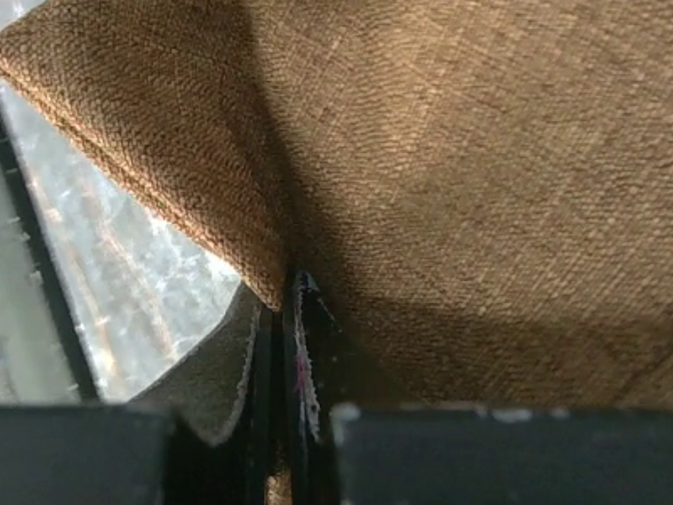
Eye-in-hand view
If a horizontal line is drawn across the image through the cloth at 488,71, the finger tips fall below it.
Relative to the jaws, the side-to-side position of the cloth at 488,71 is 3.2 centimeters right.
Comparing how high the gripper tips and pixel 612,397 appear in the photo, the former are higher.
